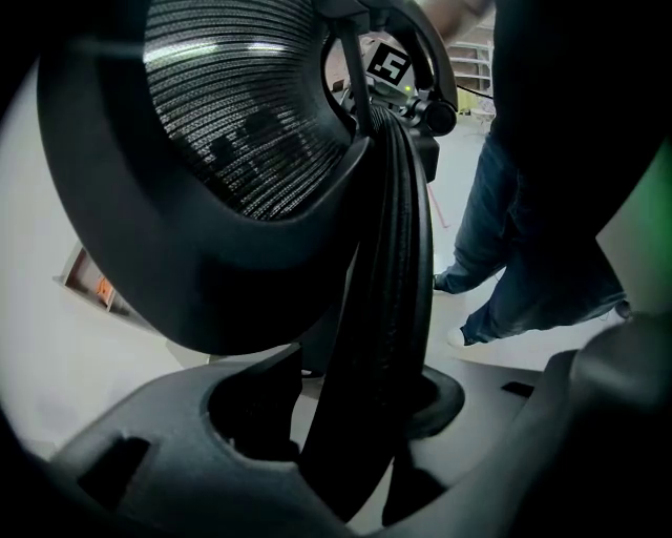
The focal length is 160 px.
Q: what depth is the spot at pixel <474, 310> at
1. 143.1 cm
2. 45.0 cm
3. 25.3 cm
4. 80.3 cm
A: 4
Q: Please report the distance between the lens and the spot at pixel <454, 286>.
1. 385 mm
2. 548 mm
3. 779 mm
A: 3
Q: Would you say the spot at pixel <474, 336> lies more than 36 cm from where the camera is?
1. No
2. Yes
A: 2
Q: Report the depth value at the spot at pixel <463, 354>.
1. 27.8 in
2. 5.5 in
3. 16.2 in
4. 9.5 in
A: 1
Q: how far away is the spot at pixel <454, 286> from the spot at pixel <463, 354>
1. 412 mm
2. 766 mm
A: 1
